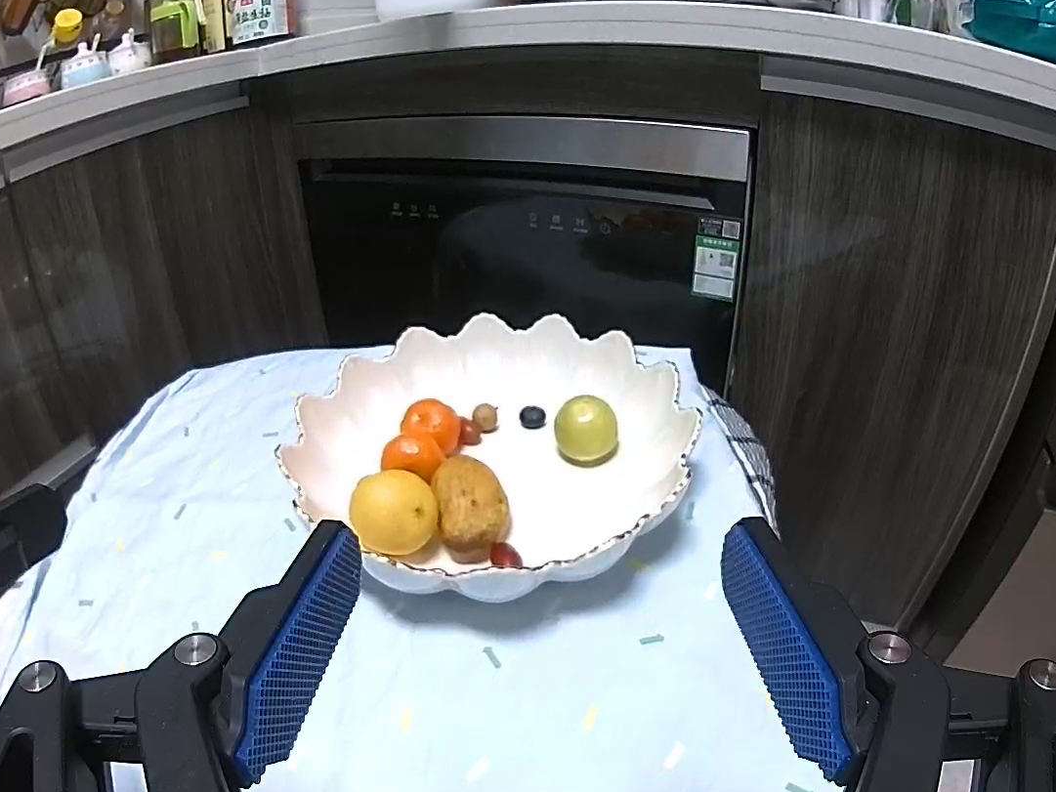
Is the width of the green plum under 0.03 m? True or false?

false

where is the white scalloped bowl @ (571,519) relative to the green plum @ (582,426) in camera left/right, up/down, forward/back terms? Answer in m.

0.01 m to the left, 0.06 m down, 0.03 m back

